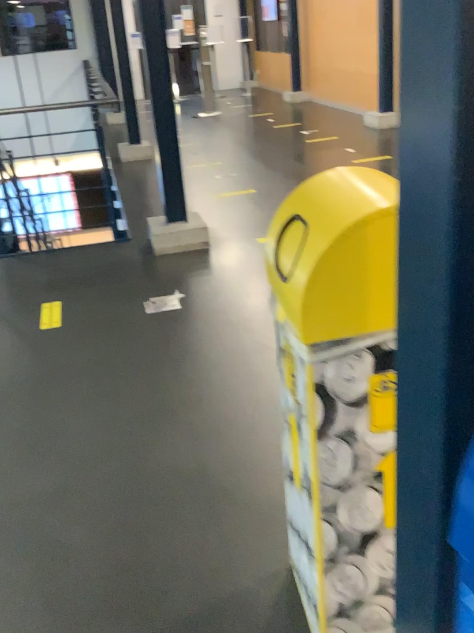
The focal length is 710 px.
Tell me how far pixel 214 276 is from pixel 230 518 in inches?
89.4

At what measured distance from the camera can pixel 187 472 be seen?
2402 millimetres

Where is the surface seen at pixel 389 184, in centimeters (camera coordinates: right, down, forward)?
(27, -24, 127)

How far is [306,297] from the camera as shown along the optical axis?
1.41 m

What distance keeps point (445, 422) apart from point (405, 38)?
20.7 inches

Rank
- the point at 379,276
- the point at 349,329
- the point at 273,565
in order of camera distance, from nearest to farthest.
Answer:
the point at 379,276 < the point at 349,329 < the point at 273,565

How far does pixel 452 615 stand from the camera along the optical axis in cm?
107

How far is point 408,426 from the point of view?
42.9 inches

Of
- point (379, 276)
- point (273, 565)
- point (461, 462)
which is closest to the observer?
point (461, 462)

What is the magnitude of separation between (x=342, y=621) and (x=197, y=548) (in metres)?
0.58

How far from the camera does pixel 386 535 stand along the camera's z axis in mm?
1315

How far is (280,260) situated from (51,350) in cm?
224

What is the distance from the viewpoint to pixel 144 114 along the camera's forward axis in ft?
15.4

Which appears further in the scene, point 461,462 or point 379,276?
point 379,276

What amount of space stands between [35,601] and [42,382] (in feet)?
4.49

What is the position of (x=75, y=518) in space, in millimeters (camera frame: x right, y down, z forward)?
(-509, 635, 2206)

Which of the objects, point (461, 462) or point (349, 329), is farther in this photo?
point (349, 329)

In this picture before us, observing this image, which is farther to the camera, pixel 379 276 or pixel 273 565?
pixel 273 565

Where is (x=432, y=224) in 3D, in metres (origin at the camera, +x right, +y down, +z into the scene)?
(0.26, -0.12, 0.93)

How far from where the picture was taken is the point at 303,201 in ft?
5.05

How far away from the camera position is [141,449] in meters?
2.57

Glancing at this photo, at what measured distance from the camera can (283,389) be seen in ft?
5.32

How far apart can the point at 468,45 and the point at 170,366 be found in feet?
8.04
